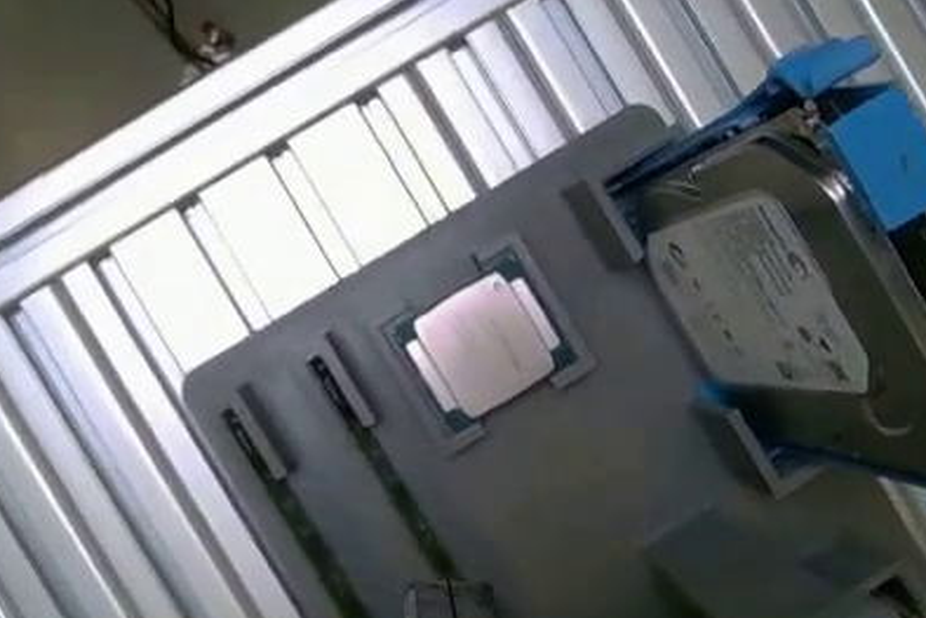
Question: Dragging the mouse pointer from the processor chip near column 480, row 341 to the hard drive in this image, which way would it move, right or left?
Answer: right

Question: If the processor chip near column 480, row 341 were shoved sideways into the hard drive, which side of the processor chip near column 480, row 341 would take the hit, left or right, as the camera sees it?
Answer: right

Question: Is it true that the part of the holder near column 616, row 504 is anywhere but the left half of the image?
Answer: yes

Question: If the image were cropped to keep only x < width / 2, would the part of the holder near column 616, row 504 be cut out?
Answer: yes

